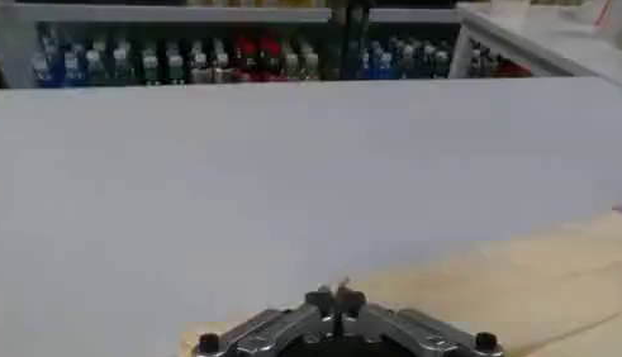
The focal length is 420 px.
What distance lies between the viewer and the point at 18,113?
0.472m

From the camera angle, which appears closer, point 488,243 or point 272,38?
point 488,243

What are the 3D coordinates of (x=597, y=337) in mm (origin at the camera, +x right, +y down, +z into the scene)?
(194, 108, 277)

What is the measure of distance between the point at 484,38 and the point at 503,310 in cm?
105.3

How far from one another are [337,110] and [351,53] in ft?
2.814

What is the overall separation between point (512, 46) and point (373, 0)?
0.489 metres

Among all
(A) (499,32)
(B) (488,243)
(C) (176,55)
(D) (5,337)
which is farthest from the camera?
(C) (176,55)

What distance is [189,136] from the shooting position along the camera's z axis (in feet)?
1.506

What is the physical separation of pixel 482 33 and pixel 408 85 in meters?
0.670

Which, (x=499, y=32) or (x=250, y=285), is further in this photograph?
(x=499, y=32)

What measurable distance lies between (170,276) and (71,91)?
361 mm

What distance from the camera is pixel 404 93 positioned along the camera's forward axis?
61.8cm

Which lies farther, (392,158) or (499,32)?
(499,32)

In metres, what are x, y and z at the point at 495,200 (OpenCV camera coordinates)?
(0.179, 0.022, 0.404)

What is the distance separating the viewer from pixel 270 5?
1.275m

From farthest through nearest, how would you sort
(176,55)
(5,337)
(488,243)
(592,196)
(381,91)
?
(176,55)
(381,91)
(592,196)
(488,243)
(5,337)

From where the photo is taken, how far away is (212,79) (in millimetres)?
1326

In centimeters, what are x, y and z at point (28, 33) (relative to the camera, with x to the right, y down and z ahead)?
(-81.9, -41.9, 121.6)

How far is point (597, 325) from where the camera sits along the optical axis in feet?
0.937

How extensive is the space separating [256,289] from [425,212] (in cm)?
17.5

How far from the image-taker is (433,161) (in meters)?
0.459

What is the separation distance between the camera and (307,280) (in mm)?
299

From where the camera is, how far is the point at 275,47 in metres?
1.368
